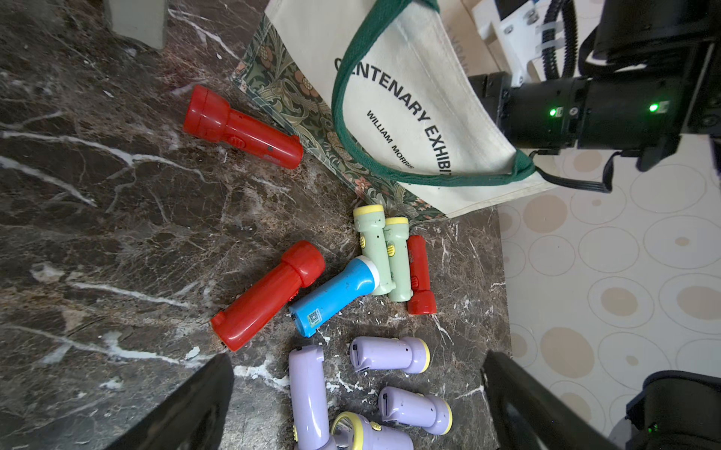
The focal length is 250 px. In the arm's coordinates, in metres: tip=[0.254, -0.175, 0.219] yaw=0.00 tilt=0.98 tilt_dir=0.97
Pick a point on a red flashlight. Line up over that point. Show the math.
Red flashlight: at (236, 324)
Going straight down, the gripper lands at: (230, 331)
Gap right in the image ≈ 0.005 m
Gap up in the image ≈ 0.005 m
Image right, in the arm's axes = (cos(yaw), sin(yaw)) = (cos(0.00), sin(0.00)) = (1.000, 0.000)
Image up, in the arm's axes = (-sin(yaw), cos(yaw)) = (0.000, 1.000)
Move = gap right · image right + gap up · image up = 0.005 · (1.000, 0.000) + 0.005 · (0.000, 1.000) = (0.005, 0.005) m
Target = tip + move = (0.254, -0.175) + (0.005, 0.005) = (0.259, -0.170) m
Length of the move = √(0.005² + 0.005²) = 0.007 m
Lined up to begin with (within 0.02 m)? 0.007 < 0.02, so yes
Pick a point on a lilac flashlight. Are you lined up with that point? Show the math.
Lilac flashlight: at (376, 353)
Going straight down, the gripper lands at: (230, 331)
Gap right in the image ≈ 0.177 m
Gap up in the image ≈ -0.037 m
Image right, in the arm's axes = (cos(yaw), sin(yaw)) = (cos(0.00), sin(0.00)) = (1.000, 0.000)
Image up, in the arm's axes = (-sin(yaw), cos(yaw)) = (0.000, 1.000)
Move = gap right · image right + gap up · image up = 0.177 · (1.000, 0.000) + (-0.037) · (0.000, 1.000) = (0.177, -0.037) m
Target = tip + move = (0.254, -0.175) + (0.177, -0.037) = (0.431, -0.212) m
Length of the move = √(0.177² + (-0.037)²) = 0.181 m
Lined up (within 0.02 m)? 0.181 ≥ 0.02, so no
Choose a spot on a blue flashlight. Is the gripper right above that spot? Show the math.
Blue flashlight: at (356, 282)
Going straight down, the gripper lands at: (230, 331)
Gap right in the image ≈ 0.140 m
Gap up in the image ≈ 0.045 m
Image right, in the arm's axes = (cos(yaw), sin(yaw)) = (cos(0.00), sin(0.00)) = (1.000, 0.000)
Image up, in the arm's axes = (-sin(yaw), cos(yaw)) = (0.000, 1.000)
Move = gap right · image right + gap up · image up = 0.140 · (1.000, 0.000) + 0.045 · (0.000, 1.000) = (0.140, 0.045) m
Target = tip + move = (0.254, -0.175) + (0.140, 0.045) = (0.394, -0.130) m
Length of the move = √(0.140² + 0.045²) = 0.147 m
Lined up (within 0.02 m)? 0.147 ≥ 0.02, so no
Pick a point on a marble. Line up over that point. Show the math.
Marble: at (146, 219)
Going straight down, the gripper lands at: (230, 331)
Gap right in the image ≈ -0.074 m
Gap up in the image ≈ 0.092 m
Image right, in the arm's axes = (cos(yaw), sin(yaw)) = (cos(0.00), sin(0.00)) = (1.000, 0.000)
Image up, in the arm's axes = (-sin(yaw), cos(yaw)) = (0.000, 1.000)
Move = gap right · image right + gap up · image up = -0.074 · (1.000, 0.000) + 0.092 · (0.000, 1.000) = (-0.074, 0.092) m
Target = tip + move = (0.254, -0.175) + (-0.074, 0.092) = (0.180, -0.083) m
Length of the move = √((-0.074)² + 0.092²) = 0.118 m
Lined up to begin with (within 0.02 m)? 0.118 ≥ 0.02, so no
